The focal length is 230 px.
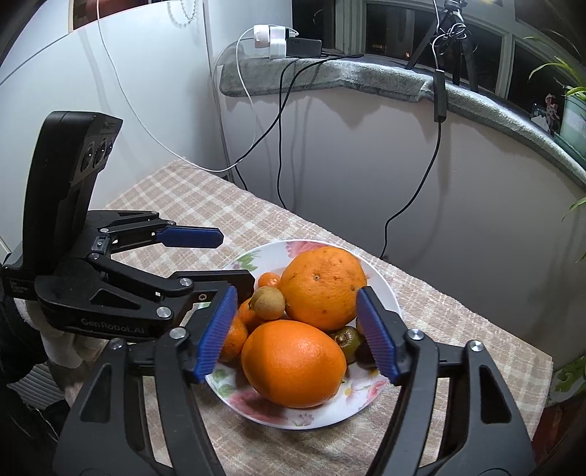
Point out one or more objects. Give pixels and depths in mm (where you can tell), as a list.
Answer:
- white flowered plate (381, 290)
- brown longan (269, 301): 156 mm

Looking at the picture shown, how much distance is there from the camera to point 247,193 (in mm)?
344

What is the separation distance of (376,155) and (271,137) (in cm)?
23.0

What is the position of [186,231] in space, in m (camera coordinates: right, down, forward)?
(-0.088, 0.001, 0.170)

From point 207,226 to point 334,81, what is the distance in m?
0.274

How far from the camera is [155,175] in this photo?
41.2 centimetres

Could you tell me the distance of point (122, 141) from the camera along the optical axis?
335mm

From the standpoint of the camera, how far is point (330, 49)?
0.768 meters

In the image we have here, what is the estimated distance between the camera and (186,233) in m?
0.170

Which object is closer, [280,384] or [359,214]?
[280,384]

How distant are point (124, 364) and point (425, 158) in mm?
366

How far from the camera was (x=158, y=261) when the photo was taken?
0.848ft

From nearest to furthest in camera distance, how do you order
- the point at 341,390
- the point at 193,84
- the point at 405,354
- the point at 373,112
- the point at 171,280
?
the point at 405,354
the point at 171,280
the point at 341,390
the point at 373,112
the point at 193,84

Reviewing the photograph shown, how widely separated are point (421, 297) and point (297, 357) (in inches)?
6.48

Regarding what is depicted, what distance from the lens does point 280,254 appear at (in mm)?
228

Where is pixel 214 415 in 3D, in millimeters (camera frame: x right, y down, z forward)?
(-69, 160, 138)

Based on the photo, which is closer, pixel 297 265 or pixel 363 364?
pixel 363 364

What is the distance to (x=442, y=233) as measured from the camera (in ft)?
1.058
